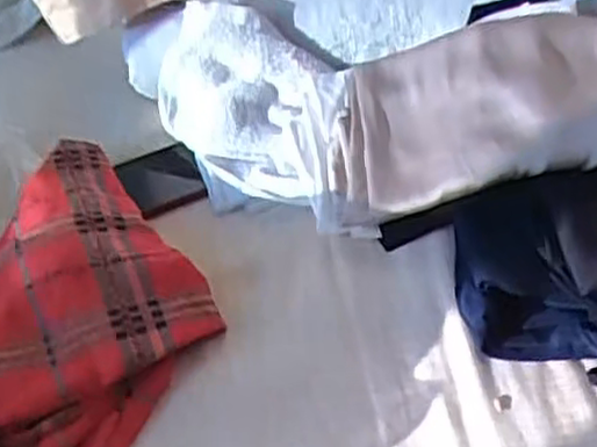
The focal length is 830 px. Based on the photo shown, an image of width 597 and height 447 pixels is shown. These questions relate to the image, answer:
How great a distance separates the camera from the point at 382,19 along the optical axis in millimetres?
854

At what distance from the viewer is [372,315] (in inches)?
27.35

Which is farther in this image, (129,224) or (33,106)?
(33,106)

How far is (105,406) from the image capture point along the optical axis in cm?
63.8

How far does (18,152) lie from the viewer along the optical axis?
33.80 inches

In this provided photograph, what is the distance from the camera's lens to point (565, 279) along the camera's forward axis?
0.675 meters

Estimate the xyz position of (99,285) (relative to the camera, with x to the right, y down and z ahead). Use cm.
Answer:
(-16.3, 5.1, 67.8)

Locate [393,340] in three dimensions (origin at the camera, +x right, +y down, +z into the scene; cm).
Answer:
(7.7, 9.6, 67.7)

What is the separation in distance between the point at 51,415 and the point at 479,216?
1.269 ft

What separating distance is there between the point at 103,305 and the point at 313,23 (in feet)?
1.216

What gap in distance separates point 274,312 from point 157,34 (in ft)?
1.104

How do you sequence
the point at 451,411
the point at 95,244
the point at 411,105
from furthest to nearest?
the point at 411,105
the point at 95,244
the point at 451,411

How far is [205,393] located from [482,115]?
0.343 m

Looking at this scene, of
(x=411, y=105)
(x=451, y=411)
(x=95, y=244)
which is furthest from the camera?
(x=411, y=105)

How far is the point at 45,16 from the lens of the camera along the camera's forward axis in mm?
909

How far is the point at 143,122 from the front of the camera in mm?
888

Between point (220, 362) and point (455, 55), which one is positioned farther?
point (455, 55)

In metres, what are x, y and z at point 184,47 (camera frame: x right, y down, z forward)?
(-0.114, -0.175, 0.847)

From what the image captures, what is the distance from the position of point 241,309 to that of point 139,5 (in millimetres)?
344

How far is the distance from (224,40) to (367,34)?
0.146 meters

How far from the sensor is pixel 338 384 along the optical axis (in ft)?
2.150

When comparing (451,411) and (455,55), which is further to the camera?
(455,55)

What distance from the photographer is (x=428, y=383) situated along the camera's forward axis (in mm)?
650
